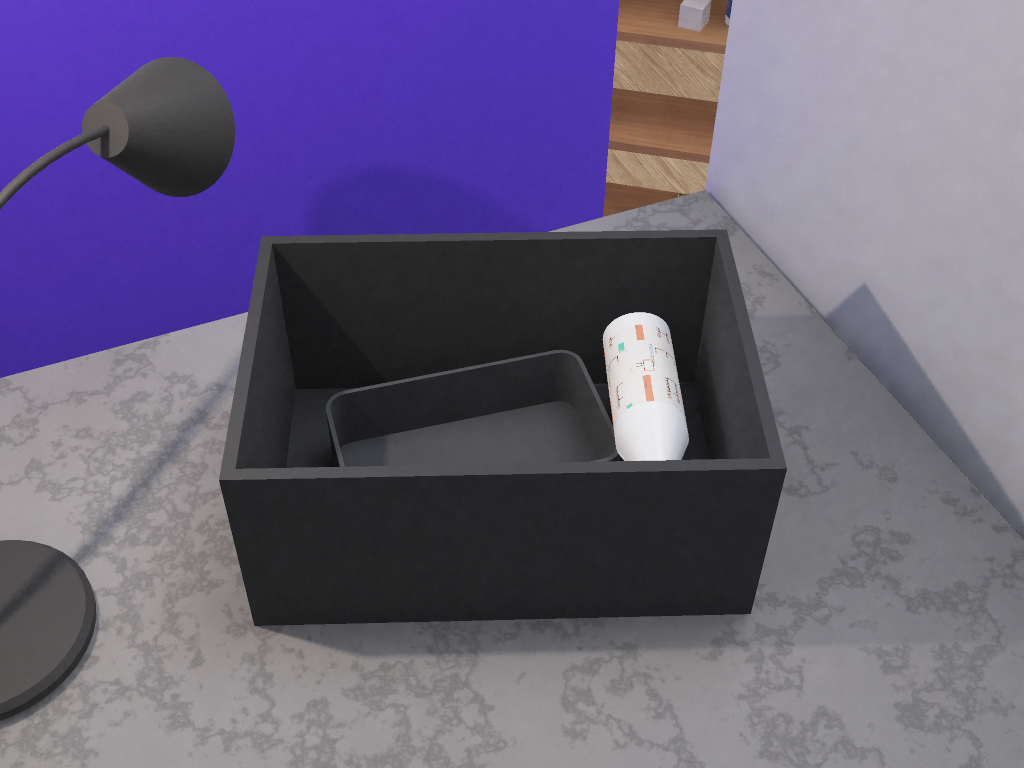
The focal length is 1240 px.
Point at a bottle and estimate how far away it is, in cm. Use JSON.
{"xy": [644, 389], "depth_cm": 96.9}
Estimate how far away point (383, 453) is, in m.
1.062
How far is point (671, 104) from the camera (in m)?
2.063
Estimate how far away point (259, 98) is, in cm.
132.6
